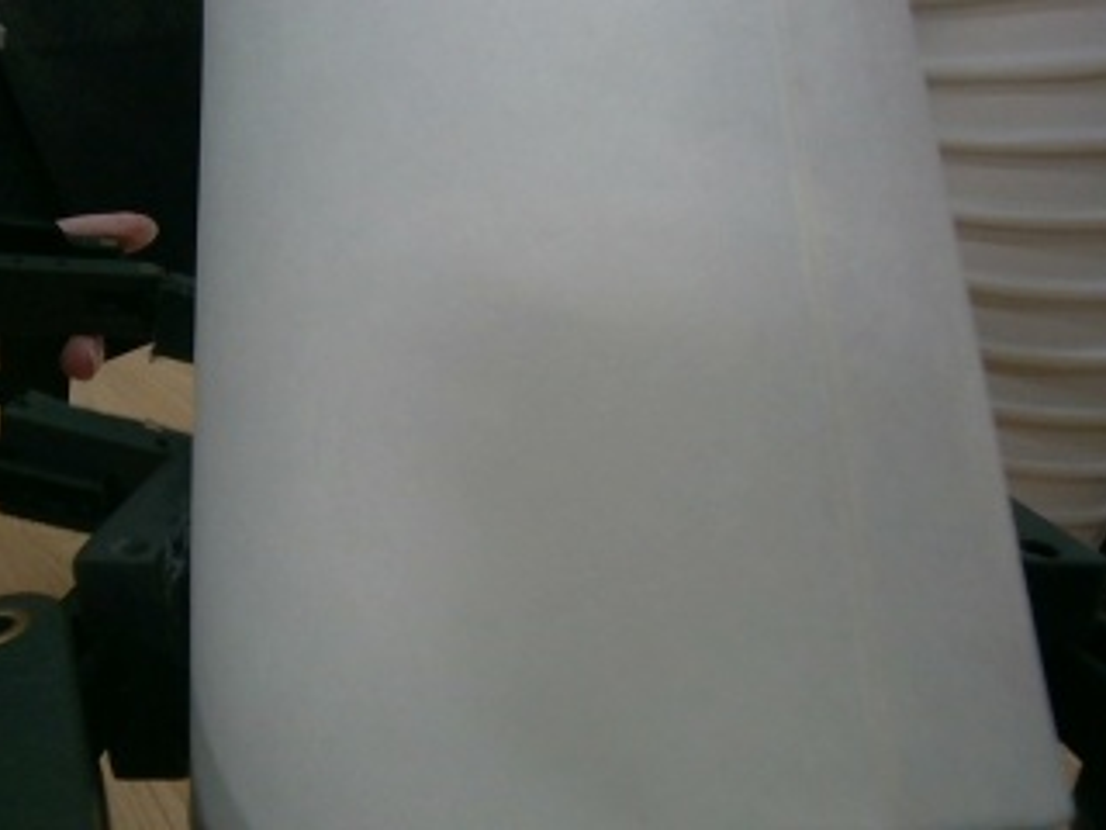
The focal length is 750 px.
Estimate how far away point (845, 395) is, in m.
0.060
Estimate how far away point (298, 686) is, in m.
0.061
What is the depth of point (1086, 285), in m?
0.147
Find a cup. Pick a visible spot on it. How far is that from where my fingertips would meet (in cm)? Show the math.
Where the fingertips would meet: pixel (538, 458), depth ≈ 11.2 cm
Cup: pixel (578, 430), depth ≈ 5.8 cm
Forward = object depth − fingertip depth = 5.8 − 11.2 = -5.4 cm
Right of the fingertips ≈ -0.1 cm
Down from the fingertips ≈ -0.5 cm
Total distance = √(forward² + right² + down²) = √((-5.4)² + (-0.1)² + (-0.5)²) = 5.4 cm
